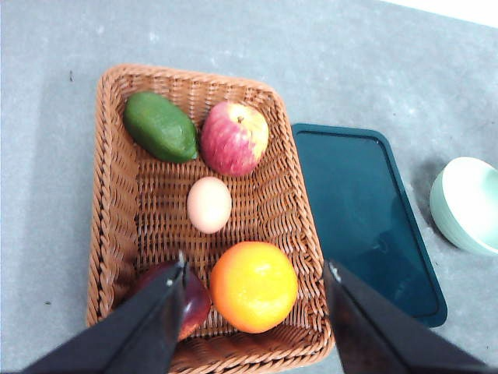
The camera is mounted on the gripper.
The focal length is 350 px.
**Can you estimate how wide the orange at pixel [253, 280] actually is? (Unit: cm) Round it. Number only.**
7

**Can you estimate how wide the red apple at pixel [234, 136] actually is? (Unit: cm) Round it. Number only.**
7

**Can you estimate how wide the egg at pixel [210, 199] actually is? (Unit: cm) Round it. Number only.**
4

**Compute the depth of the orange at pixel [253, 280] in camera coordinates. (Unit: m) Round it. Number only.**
0.29

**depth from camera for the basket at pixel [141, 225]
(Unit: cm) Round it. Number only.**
34

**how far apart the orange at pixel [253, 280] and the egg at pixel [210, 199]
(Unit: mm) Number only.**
91

